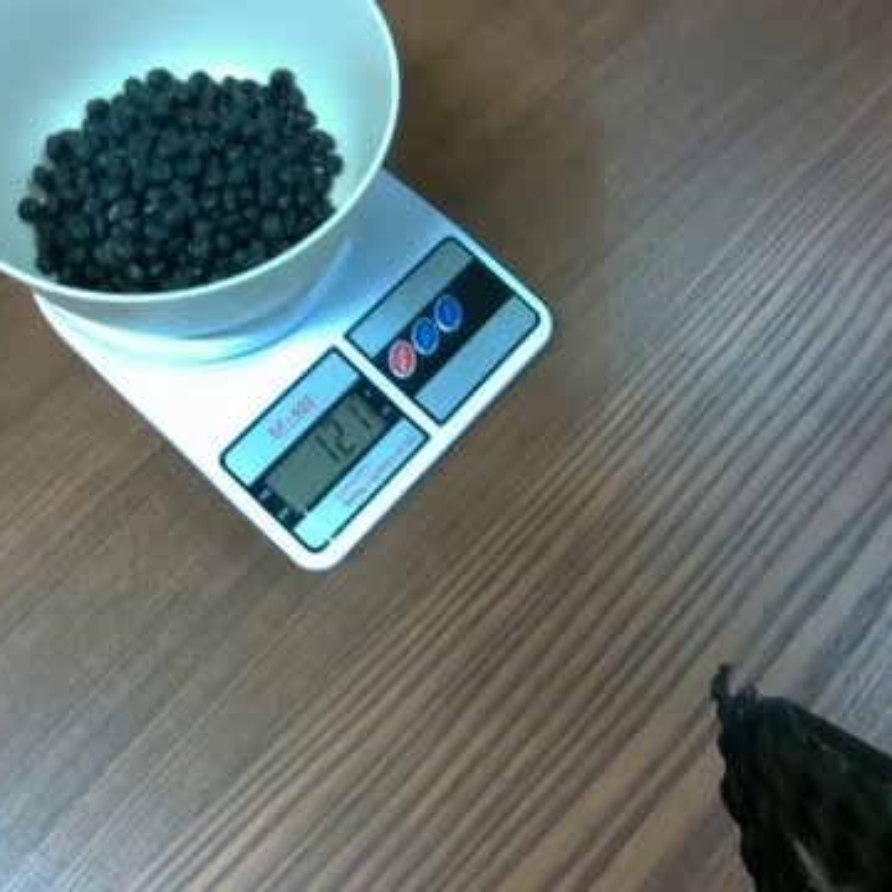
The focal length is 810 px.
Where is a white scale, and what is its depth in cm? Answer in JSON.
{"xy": [313, 405], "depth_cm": 32.6}
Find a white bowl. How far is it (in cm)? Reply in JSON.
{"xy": [16, 58], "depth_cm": 30.8}
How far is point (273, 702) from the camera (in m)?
0.31
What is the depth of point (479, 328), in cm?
34.1
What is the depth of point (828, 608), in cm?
32.8
